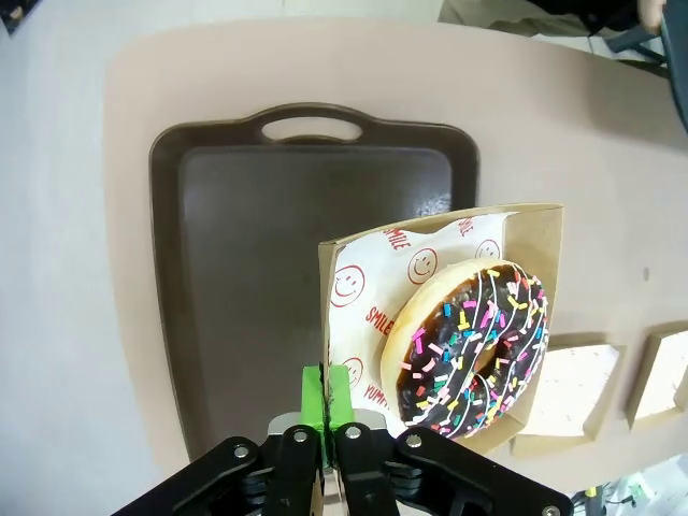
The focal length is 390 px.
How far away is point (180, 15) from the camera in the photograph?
83.3 cm

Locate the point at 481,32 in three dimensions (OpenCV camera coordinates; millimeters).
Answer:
(131, -219, 308)

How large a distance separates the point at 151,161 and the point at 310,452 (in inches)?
11.82

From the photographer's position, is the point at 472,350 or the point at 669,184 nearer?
the point at 472,350

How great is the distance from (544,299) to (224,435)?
37.8cm

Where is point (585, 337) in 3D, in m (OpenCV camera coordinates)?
(0.279, 0.085, 0.383)

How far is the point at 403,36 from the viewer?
0.309 metres

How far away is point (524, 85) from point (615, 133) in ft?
0.404

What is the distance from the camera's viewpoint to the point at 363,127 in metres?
0.311

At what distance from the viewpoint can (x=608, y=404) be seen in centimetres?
38.7

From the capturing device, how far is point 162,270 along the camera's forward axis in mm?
335

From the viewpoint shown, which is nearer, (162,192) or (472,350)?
(472,350)

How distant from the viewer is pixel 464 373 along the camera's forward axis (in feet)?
0.506

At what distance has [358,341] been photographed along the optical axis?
154 millimetres

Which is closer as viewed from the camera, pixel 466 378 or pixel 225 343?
pixel 466 378

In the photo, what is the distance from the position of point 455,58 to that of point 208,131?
0.232 m

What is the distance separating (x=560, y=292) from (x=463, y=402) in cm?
27.6

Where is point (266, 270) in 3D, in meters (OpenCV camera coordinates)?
(-0.072, 0.006, 0.356)

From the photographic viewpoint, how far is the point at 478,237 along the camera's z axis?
0.563 feet

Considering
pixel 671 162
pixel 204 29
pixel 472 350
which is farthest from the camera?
pixel 671 162

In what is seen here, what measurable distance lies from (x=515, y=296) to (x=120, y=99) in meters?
0.376

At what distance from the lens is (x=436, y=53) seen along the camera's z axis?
313 mm

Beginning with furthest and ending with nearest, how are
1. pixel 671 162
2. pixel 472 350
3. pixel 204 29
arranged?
pixel 671 162 → pixel 204 29 → pixel 472 350
